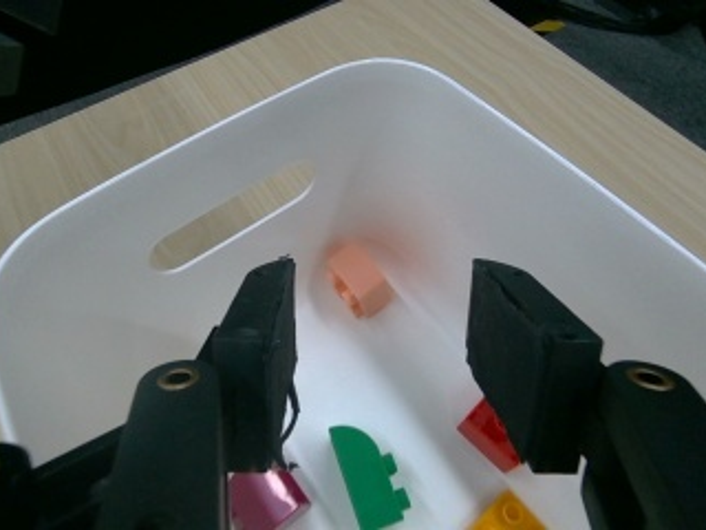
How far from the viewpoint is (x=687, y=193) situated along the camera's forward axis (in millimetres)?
342

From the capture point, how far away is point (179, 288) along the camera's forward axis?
219mm

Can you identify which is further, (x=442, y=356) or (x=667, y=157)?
(x=667, y=157)

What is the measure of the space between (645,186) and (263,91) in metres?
0.303

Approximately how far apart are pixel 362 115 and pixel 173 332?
0.457 feet

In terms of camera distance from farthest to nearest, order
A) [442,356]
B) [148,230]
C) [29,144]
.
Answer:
[29,144] > [442,356] > [148,230]

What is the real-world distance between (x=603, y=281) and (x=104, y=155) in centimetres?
35.3

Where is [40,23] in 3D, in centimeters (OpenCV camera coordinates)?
(-14.1, -10.9, 21.1)

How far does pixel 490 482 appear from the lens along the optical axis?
0.245m

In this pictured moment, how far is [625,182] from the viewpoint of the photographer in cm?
34.8

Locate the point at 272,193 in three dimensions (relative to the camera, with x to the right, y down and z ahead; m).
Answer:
(-0.058, -0.052, 0.346)

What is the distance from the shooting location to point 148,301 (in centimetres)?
21.2

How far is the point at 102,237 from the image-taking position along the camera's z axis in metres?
0.172

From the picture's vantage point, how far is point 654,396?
0.216ft

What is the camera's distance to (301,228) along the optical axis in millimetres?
249

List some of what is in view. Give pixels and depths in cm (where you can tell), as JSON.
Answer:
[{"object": "red brick", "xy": [486, 429], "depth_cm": 23.3}, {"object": "peach brick", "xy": [362, 277], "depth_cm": 26.8}, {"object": "yellow brick", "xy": [506, 515]}, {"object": "green brick", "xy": [367, 467], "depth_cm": 22.7}, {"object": "magenta brick", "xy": [263, 497], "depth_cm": 22.0}]

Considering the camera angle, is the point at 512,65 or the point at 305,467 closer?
the point at 305,467

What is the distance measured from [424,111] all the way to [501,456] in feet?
0.537
